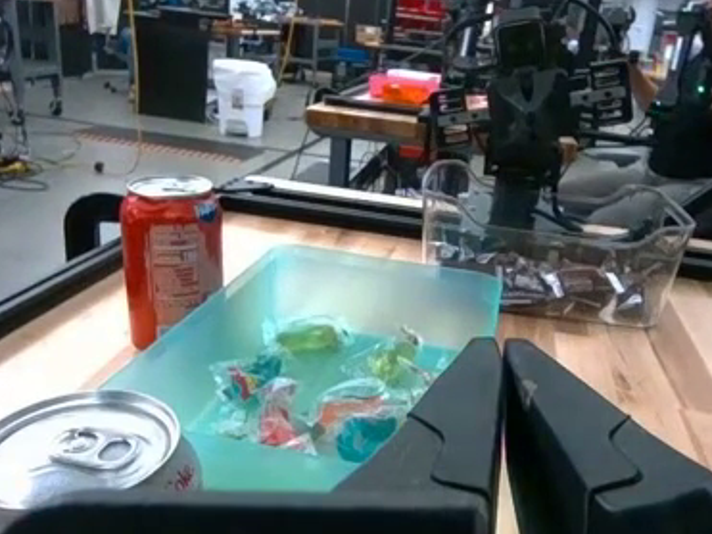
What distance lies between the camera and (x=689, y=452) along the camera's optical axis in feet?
1.26

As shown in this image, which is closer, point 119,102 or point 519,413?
point 519,413

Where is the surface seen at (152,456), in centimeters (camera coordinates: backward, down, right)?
(-19.0, 5.5, -5.8)

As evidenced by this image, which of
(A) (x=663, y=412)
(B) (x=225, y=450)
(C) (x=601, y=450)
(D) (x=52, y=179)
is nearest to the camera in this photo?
(C) (x=601, y=450)

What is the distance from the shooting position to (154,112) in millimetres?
5713

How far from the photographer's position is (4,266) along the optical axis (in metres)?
2.81

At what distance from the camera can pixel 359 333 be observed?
1.700 ft

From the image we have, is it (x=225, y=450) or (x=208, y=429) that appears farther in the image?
(x=208, y=429)

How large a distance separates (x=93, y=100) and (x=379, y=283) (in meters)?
6.12

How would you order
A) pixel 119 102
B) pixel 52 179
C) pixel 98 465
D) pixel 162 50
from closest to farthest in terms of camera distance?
pixel 98 465, pixel 52 179, pixel 162 50, pixel 119 102

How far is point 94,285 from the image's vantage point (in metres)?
0.58

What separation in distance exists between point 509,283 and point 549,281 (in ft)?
0.12

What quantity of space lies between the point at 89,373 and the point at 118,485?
0.30 metres

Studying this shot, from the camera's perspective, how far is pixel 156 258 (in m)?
0.45

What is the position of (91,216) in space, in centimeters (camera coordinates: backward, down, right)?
(-68.1, -5.2, -26.7)

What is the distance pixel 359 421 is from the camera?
0.38m

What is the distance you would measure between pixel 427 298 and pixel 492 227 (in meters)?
0.11

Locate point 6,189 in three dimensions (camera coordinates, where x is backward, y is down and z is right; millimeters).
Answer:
(-3780, -436, -1926)

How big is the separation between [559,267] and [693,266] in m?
0.25

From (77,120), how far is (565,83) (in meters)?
5.62

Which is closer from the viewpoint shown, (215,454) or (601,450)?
(601,450)

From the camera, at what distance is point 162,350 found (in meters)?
0.37

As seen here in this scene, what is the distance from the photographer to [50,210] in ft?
11.47
